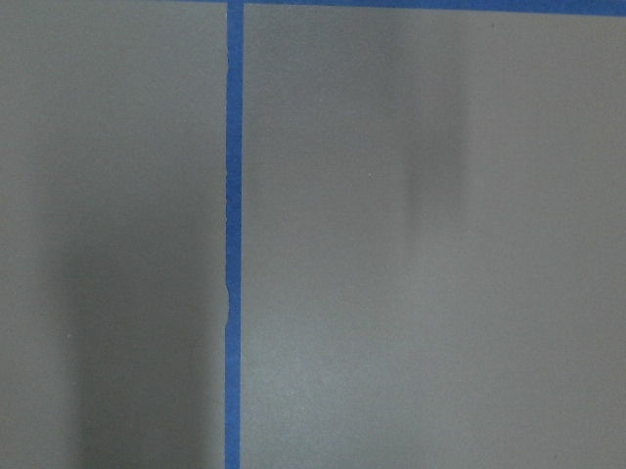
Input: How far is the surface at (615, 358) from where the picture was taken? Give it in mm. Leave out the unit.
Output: 307
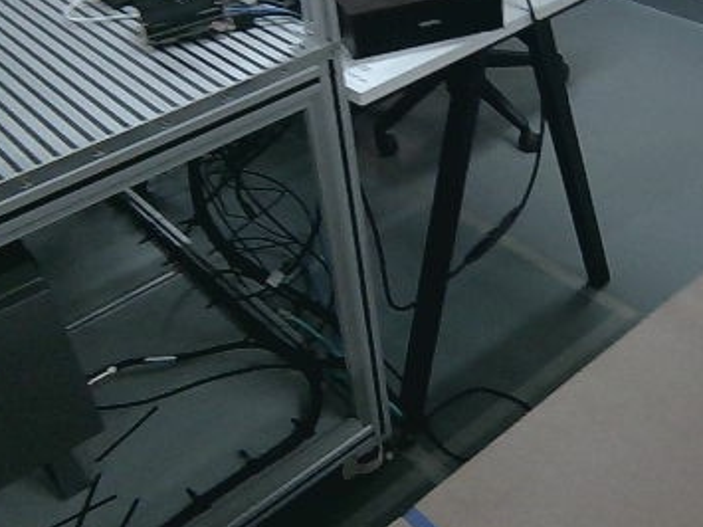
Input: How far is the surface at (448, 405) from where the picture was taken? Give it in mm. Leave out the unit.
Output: 1561
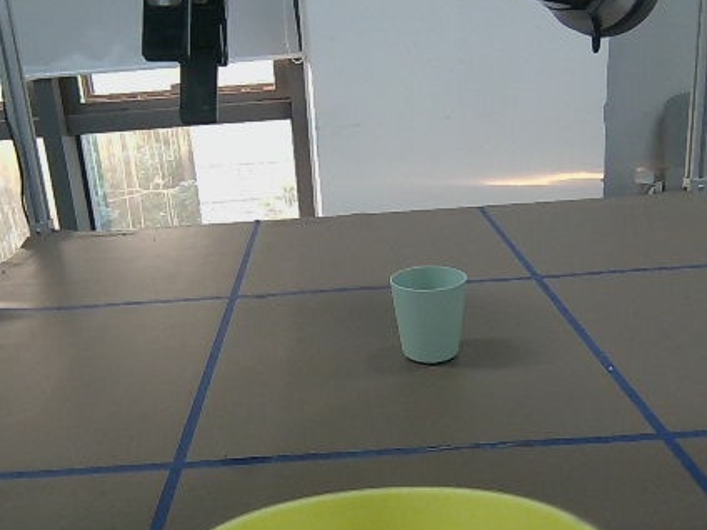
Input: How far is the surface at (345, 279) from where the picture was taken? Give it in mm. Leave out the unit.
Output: 1064
